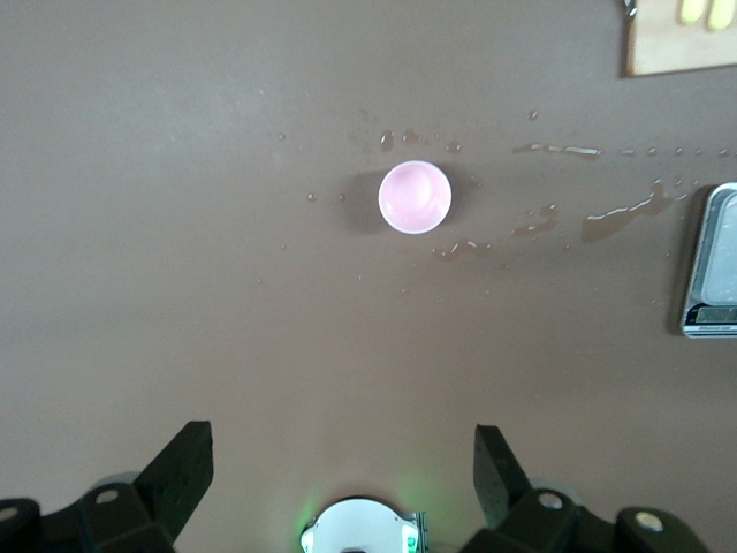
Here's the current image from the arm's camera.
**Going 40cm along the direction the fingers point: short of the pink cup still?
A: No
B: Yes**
A: No

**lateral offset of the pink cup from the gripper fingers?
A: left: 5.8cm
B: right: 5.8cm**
B: right: 5.8cm

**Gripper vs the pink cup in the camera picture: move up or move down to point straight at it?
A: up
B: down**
A: up

